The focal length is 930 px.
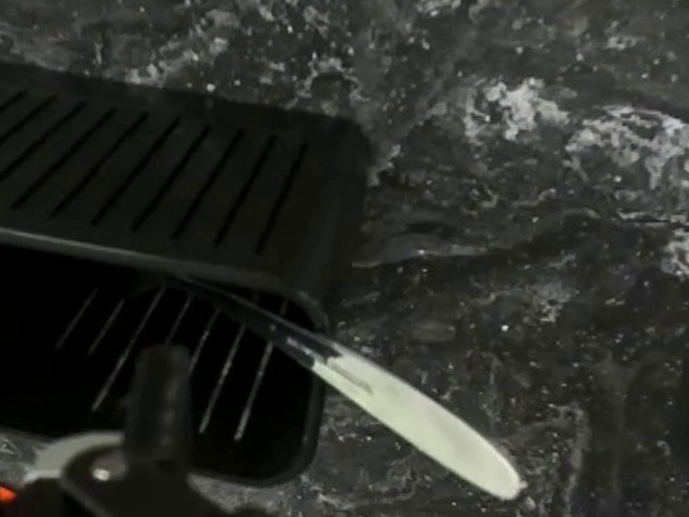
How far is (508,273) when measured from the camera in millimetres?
321

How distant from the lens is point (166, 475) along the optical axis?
11.4cm

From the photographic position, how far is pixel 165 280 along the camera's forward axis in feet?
1.01

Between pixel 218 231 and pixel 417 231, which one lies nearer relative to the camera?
pixel 218 231

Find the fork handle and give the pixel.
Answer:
(428, 427)

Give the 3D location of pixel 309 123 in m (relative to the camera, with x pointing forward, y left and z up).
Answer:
(0.293, 0.011, 0.042)

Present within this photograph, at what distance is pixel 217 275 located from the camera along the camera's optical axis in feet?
0.69

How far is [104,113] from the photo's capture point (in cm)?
27.8

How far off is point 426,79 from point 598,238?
7.7 cm

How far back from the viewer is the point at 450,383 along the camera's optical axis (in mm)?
348

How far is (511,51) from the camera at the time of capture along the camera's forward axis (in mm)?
283

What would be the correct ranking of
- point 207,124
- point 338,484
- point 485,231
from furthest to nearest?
point 338,484
point 485,231
point 207,124

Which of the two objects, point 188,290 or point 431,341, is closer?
point 188,290

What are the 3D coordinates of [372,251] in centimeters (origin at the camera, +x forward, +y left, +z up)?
(32.4, -0.9, 0.2)

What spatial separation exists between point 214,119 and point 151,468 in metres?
0.19

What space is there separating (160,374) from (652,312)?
0.22 meters

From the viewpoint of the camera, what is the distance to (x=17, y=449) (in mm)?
402
